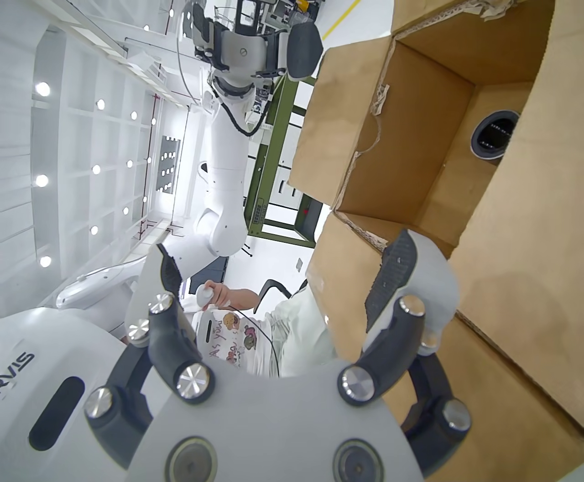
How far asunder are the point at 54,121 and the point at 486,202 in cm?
586.5

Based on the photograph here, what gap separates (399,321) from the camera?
0.069m

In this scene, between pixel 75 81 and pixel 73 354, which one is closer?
pixel 73 354

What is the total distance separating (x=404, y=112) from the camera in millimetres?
283

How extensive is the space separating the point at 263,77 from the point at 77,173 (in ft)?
19.539

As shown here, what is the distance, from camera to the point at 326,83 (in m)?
0.313

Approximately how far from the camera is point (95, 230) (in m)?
5.080

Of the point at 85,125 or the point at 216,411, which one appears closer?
the point at 216,411

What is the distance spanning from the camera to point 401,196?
1.087 feet

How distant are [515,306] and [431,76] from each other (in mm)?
306

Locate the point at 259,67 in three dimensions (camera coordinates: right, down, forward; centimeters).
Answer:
(-3.1, -21.0, 26.8)

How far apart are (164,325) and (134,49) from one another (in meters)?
7.051

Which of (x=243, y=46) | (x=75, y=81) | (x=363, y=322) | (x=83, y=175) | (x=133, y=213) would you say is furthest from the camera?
(x=133, y=213)

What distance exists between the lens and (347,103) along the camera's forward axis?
29.2 cm

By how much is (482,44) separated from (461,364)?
0.946 feet

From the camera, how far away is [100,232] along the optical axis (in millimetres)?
5219

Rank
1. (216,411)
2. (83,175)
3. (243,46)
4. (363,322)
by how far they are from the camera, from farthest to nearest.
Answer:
(83,175)
(243,46)
(363,322)
(216,411)

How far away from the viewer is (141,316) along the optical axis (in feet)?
0.269

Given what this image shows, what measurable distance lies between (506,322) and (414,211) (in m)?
0.267

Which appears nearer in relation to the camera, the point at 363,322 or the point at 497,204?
the point at 497,204

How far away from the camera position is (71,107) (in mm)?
3876

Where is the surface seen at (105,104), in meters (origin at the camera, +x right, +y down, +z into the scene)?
(-4.003, -2.906, 4.629)

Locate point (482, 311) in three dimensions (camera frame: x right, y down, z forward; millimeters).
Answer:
(123, 48, 125)
